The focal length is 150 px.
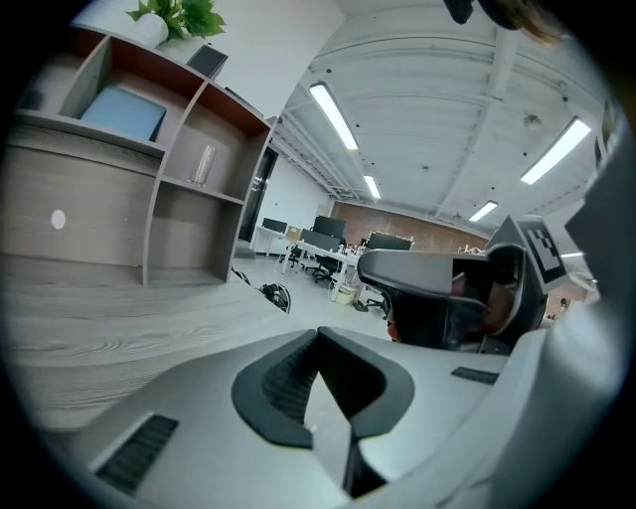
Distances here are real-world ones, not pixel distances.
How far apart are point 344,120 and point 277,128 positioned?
5.806 feet

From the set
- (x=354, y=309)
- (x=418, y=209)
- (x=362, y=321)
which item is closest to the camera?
(x=362, y=321)

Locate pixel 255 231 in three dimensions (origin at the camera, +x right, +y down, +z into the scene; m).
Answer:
(-1.492, -0.487, 3.539)

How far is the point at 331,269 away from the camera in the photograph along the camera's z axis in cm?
310.7

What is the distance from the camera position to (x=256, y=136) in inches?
17.41

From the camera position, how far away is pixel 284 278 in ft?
9.138

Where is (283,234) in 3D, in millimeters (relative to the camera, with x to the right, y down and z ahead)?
(-677, -347, 3057)

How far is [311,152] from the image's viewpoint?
321.0 cm

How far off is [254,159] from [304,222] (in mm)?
4392

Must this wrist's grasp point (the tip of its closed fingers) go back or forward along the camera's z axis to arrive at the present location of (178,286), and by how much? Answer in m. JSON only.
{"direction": "forward", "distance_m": 0.212}

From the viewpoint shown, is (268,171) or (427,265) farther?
(268,171)

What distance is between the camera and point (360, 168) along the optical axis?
3152 millimetres

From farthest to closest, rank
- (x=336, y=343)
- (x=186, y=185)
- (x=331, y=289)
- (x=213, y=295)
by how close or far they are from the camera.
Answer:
(x=331, y=289)
(x=213, y=295)
(x=186, y=185)
(x=336, y=343)

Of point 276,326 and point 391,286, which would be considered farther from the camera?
point 276,326

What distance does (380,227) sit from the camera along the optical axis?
15.483 ft

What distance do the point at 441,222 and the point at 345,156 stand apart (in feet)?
11.830

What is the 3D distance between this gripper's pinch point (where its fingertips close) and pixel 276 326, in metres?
0.285

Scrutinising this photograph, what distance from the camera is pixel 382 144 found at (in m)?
2.261

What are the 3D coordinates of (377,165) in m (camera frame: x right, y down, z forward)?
(1.367, -1.924, 2.981)

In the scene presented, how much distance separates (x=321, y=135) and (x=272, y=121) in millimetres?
2797

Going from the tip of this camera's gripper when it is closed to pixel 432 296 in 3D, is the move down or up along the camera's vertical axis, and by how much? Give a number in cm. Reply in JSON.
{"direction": "up", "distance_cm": 2.2}

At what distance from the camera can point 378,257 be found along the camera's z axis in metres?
0.115

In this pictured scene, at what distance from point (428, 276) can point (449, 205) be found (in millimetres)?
4757

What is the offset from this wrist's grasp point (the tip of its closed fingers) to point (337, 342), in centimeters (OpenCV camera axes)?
(0.5, 0.2, -2.8)

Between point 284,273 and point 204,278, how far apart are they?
8.927 feet

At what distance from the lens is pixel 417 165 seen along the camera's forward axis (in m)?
2.400

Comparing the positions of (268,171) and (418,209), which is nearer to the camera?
(268,171)
